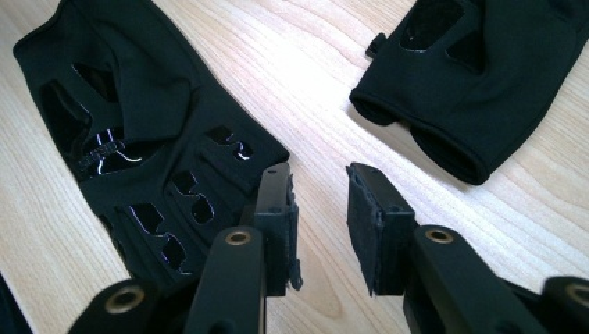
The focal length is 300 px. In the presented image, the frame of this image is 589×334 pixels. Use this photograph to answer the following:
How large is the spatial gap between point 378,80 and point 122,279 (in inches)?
6.88

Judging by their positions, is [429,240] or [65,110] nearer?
[429,240]

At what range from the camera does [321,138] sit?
17.6 cm

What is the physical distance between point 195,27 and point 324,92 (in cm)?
10.3

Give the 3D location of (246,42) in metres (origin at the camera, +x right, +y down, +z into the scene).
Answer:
(-0.032, -0.083, 0.201)

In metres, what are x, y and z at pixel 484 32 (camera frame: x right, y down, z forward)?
(0.113, -0.079, 0.177)

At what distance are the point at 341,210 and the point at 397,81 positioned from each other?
3.13 inches

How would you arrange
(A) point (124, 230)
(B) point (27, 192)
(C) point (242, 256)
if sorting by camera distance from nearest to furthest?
(C) point (242, 256) < (A) point (124, 230) < (B) point (27, 192)

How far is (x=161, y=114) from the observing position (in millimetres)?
169

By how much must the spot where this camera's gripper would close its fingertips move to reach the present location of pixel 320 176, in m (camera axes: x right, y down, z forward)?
(0.006, -0.001, 0.056)

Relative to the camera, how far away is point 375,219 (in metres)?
0.07

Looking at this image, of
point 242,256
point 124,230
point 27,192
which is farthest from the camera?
point 27,192

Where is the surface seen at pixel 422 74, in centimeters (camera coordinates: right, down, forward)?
(7.4, -5.3, 17.2)

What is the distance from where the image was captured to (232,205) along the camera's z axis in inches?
5.89

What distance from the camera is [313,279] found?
15.1 cm

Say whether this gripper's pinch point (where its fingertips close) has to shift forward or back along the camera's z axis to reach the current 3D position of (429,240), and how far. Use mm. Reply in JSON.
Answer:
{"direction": "back", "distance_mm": 45}

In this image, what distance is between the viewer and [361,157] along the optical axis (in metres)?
0.17

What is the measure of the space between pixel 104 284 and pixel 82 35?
153mm

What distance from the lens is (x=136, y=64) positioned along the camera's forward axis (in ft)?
0.60

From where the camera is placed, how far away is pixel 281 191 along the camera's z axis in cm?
8.4

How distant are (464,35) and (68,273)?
26.0cm

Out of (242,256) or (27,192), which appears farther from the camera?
(27,192)

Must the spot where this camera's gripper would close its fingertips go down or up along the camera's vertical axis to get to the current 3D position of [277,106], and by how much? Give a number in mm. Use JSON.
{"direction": "up", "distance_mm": 43}

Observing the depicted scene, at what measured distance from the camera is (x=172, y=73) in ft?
0.60

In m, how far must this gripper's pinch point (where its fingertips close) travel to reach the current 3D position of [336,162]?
0.06

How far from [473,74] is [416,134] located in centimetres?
4.7

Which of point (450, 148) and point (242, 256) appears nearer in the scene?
point (242, 256)
